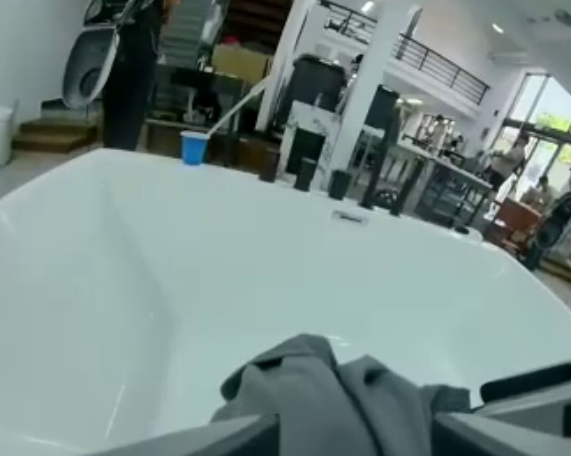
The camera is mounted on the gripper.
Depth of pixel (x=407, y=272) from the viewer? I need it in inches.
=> 31.5 inches.
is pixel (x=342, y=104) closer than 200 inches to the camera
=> Yes.
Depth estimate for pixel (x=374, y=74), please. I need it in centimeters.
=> 247.8 centimeters.
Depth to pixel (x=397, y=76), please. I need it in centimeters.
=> 711.6 centimeters.
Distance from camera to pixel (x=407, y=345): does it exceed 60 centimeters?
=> Yes.
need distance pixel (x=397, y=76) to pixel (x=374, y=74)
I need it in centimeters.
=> 597.7 centimeters.
